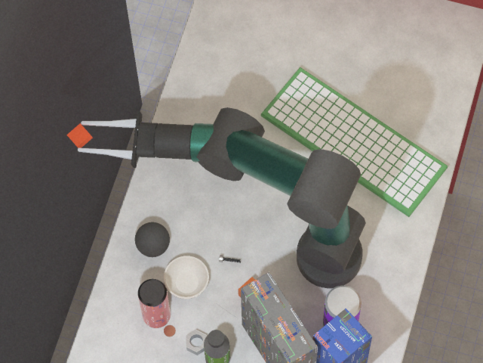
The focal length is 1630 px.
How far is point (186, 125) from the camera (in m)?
3.07
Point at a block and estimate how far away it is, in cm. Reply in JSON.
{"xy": [79, 136], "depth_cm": 310.8}
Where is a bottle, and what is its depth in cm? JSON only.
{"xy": [216, 348], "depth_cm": 293.0}
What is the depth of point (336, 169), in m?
2.79
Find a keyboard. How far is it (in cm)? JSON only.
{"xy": [355, 140], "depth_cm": 319.1}
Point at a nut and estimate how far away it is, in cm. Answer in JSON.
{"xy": [192, 336], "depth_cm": 303.5}
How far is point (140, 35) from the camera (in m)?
4.38
